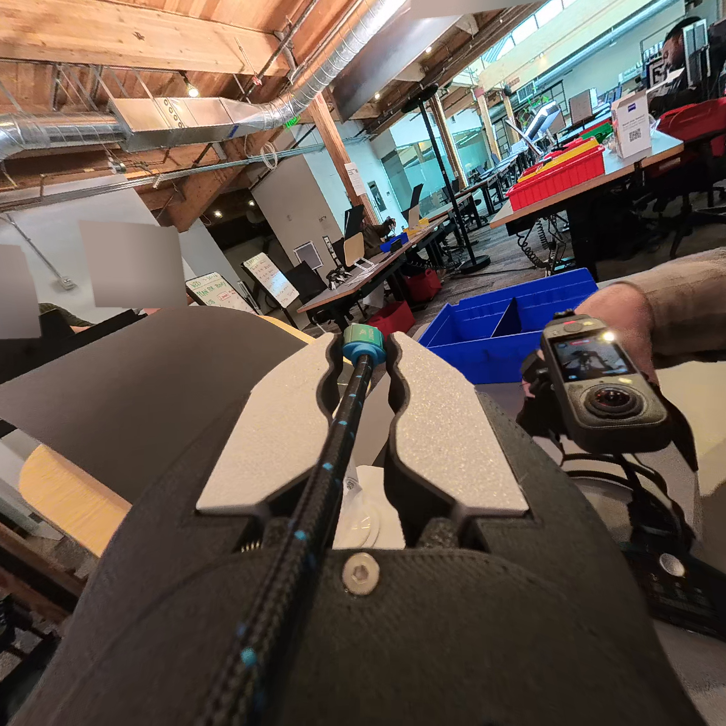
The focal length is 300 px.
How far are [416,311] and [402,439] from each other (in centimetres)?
360.0

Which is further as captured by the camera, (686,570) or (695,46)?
(695,46)

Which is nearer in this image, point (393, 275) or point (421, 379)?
point (421, 379)

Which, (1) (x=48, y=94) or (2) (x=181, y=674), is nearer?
(2) (x=181, y=674)

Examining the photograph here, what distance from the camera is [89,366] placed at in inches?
15.93

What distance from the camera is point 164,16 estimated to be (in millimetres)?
2698

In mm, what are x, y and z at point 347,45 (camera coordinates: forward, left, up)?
(3168, 163, 3297)

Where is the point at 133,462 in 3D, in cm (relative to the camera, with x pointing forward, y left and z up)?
(29.4, 22.2, -9.6)

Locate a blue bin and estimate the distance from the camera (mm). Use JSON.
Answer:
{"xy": [511, 342], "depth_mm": 485}

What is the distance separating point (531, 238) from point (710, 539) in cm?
426.3

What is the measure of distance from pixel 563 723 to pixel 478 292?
3.358 meters

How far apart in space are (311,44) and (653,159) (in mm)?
4248

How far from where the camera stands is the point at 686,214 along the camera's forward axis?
6.245 ft

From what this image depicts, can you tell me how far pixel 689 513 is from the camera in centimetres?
22.8

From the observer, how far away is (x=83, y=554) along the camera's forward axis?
235.7cm

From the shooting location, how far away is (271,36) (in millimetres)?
3597

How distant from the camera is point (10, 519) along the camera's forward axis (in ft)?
9.301

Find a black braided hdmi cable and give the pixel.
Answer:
[338,432]

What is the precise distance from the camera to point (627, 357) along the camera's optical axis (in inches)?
7.33
